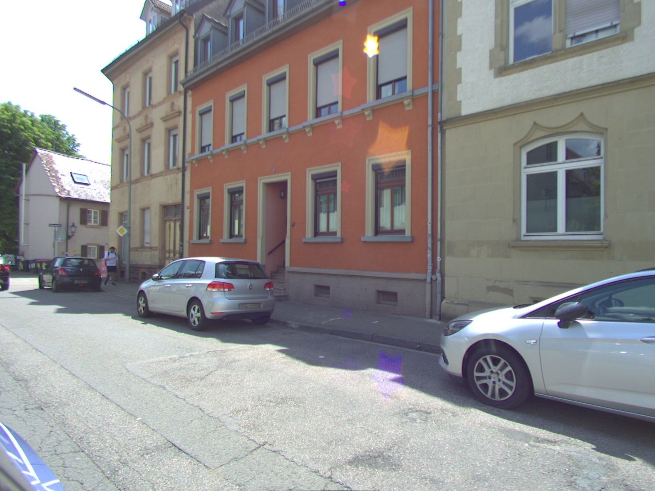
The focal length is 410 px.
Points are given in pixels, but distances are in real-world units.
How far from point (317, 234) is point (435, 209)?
3953 mm

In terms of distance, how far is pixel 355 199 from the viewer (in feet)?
35.1

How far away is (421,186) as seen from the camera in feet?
30.5

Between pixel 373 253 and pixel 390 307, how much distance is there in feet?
4.63

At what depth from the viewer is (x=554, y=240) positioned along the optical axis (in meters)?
7.04

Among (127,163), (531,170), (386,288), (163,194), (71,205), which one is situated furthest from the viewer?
(71,205)

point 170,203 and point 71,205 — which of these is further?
point 71,205

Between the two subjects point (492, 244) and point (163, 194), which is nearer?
point (492, 244)

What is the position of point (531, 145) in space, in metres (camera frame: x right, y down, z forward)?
(3.91, -1.87, 7.70)

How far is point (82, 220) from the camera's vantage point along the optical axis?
32.3 m

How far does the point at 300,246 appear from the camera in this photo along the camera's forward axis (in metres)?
12.2

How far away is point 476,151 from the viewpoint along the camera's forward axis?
8175mm

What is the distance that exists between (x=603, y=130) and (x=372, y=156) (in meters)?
5.01

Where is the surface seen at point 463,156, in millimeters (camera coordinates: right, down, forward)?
(2812, -1791, 8338)

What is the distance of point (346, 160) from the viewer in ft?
36.0

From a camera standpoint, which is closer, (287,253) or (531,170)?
(531,170)

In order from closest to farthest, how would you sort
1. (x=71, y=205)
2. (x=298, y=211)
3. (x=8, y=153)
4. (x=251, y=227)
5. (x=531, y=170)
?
(x=531, y=170), (x=298, y=211), (x=251, y=227), (x=71, y=205), (x=8, y=153)

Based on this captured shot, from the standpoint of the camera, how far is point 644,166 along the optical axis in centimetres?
624

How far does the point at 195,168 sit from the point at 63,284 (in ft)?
23.0

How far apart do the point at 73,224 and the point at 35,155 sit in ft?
21.0

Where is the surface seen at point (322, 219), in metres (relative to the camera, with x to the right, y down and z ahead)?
(-0.14, -0.77, 12.23)

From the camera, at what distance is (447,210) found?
8761mm

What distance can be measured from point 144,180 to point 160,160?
1.74 meters
